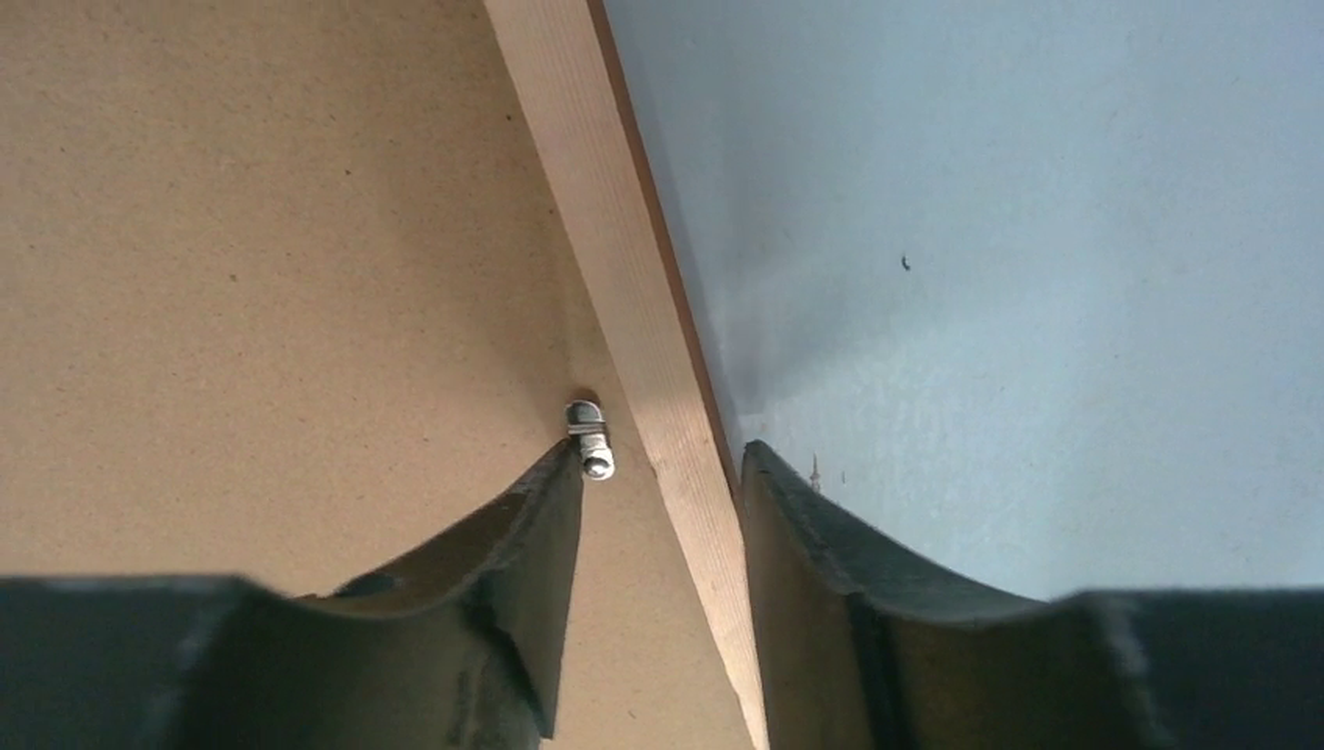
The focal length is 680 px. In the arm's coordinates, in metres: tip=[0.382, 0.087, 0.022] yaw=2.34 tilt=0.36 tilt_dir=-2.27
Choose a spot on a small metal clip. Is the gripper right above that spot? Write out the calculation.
Small metal clip: pixel (586, 421)
Where the gripper would land: (660, 445)
Gap right in the picture: about -0.017 m
Gap up in the picture: about 0.004 m
Picture right, in the arm's axes = (cos(yaw), sin(yaw)) = (cos(2.34), sin(2.34)) = (-0.696, 0.718)
Picture up, in the arm's axes = (-sin(yaw), cos(yaw)) = (-0.718, -0.696)
Move = gap right * picture right + gap up * picture up = -0.017 * (-0.696, 0.718) + 0.004 * (-0.718, -0.696) = (0.009, -0.015) m
Goal = tip + move = (0.382, 0.087) + (0.009, -0.015) = (0.391, 0.072) m
Length of the move = sqrt(0.009^2 + (-0.015)^2) = 0.017 m
Lined up (within 0.02 m)? 0.017 < 0.02, so yes
